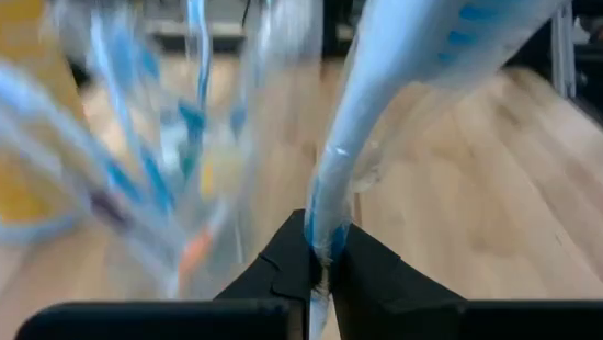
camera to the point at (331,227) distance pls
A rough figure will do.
Around 0.08 m.
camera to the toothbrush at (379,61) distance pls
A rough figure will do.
Around 0.07 m.
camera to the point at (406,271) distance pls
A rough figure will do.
Around 0.07 m.
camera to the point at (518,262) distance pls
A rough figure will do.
Around 0.29 m.
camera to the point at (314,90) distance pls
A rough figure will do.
Around 0.53 m.
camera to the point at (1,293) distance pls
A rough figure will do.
Around 0.25 m.
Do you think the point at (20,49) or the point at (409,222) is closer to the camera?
The point at (20,49).
